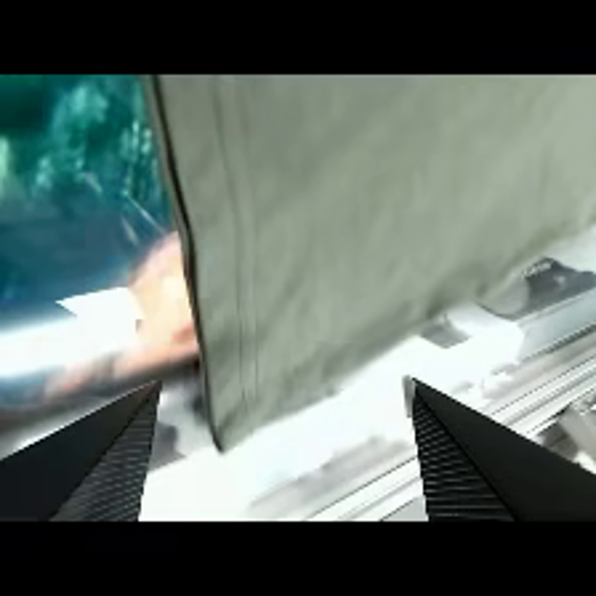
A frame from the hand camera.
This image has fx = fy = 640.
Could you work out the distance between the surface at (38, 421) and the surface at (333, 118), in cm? 12.1
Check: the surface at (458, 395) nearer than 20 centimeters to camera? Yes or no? No.
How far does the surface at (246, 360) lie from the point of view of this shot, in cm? 22.4
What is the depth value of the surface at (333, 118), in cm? 18.6
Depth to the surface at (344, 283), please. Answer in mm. 236
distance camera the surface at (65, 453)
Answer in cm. 8.8
